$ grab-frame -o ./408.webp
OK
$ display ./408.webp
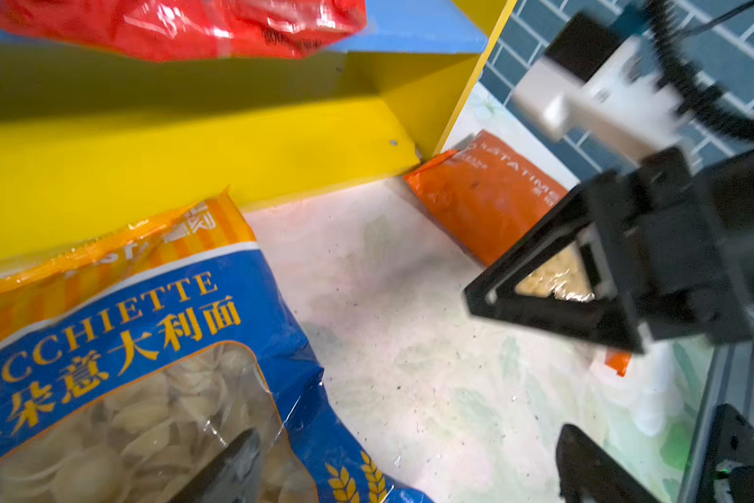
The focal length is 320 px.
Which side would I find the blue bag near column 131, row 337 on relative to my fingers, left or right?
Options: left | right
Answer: left
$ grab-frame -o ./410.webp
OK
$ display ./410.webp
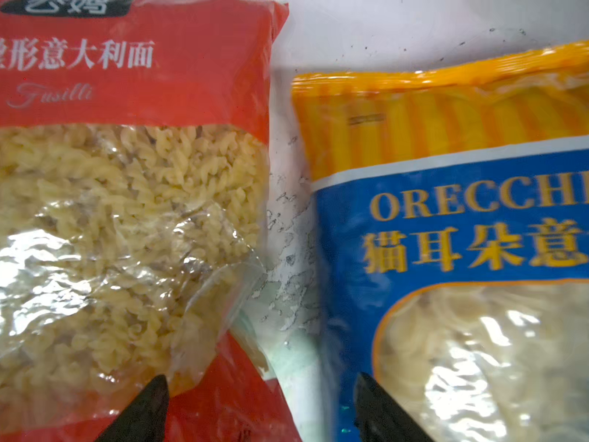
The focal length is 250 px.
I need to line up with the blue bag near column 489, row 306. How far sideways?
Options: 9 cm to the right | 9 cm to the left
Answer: 9 cm to the right
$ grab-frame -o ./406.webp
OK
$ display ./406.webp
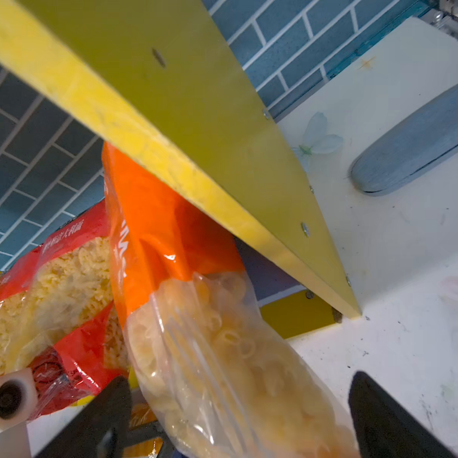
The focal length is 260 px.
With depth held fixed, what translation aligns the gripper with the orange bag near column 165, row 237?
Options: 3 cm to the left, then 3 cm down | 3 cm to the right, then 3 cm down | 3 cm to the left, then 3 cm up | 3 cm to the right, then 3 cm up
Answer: 3 cm to the left, then 3 cm up
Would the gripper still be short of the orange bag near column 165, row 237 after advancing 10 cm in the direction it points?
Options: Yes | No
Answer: No
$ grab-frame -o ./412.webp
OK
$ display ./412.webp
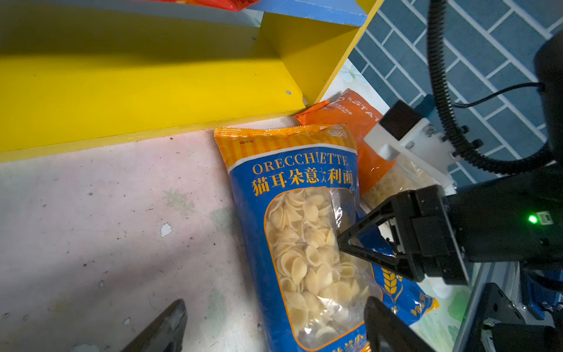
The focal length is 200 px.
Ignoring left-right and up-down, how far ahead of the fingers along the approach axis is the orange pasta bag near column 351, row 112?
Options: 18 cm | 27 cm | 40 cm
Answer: 27 cm
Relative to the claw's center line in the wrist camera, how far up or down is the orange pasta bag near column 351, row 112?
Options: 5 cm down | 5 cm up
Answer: 5 cm up
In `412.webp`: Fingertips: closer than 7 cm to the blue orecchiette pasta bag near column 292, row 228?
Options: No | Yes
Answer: No
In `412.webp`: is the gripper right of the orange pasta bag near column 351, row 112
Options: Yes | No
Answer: No
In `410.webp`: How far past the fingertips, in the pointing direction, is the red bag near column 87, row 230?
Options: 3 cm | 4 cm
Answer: 3 cm
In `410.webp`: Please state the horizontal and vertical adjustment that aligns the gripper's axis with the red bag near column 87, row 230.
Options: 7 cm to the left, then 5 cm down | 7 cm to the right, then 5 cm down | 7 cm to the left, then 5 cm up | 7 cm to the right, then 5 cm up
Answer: 7 cm to the left, then 5 cm up
